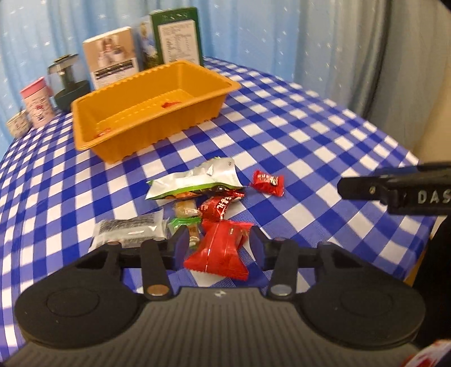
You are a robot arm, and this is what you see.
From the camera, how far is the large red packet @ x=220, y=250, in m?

0.157 m.

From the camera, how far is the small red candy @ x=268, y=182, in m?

0.231 m.

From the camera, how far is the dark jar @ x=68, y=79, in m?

0.444 m.

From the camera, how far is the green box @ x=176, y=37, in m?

0.422 m.

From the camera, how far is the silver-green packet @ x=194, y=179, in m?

0.234 m.

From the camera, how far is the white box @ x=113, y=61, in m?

0.442 m.

